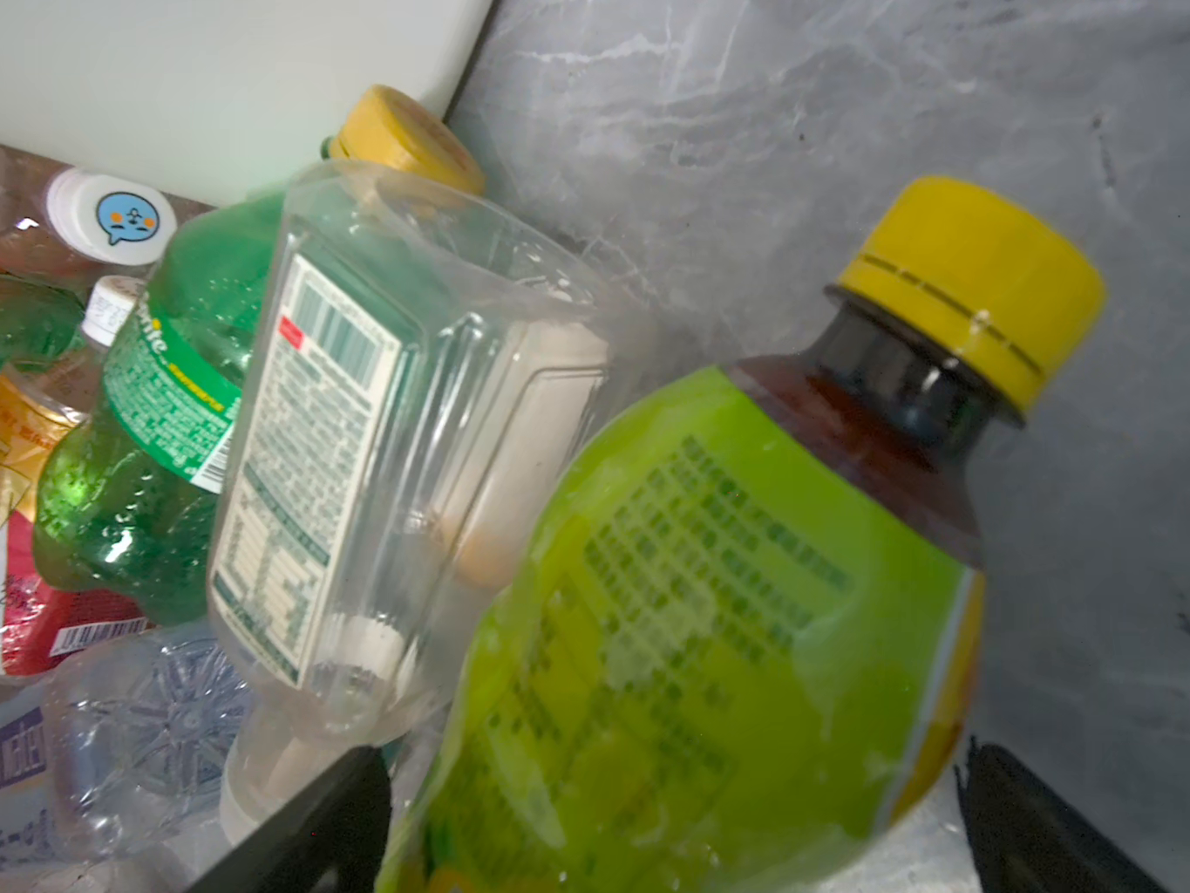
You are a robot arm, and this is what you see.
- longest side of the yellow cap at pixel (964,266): 28 millimeters
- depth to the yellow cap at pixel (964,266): 71 millimeters
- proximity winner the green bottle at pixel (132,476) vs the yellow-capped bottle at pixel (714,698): The yellow-capped bottle
